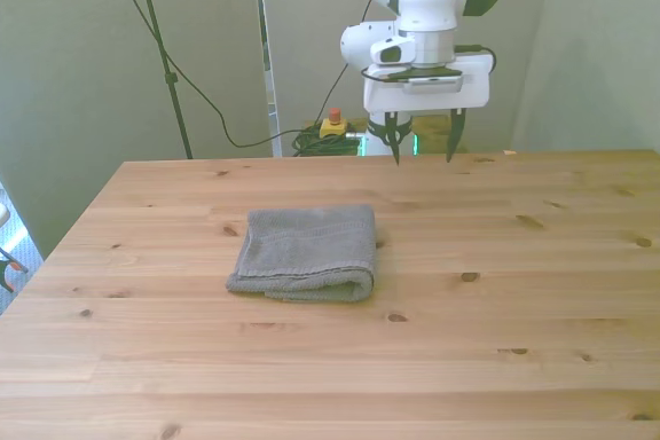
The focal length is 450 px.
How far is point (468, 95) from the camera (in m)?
0.702
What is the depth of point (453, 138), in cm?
74.3
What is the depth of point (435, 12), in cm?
62.9
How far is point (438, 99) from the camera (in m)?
0.707
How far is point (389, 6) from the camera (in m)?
0.701
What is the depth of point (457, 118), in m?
0.727
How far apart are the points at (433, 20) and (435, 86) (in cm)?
10.4
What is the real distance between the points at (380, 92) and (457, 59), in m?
0.126
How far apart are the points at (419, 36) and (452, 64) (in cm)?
7.5
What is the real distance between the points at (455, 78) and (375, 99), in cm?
12.6
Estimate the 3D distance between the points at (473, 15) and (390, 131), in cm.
22.8
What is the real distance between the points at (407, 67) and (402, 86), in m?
0.032
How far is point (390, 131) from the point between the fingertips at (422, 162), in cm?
8.5
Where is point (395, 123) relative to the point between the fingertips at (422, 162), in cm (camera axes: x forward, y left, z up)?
-4.1, 5.2, 6.1
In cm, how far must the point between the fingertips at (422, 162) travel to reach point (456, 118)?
9.5
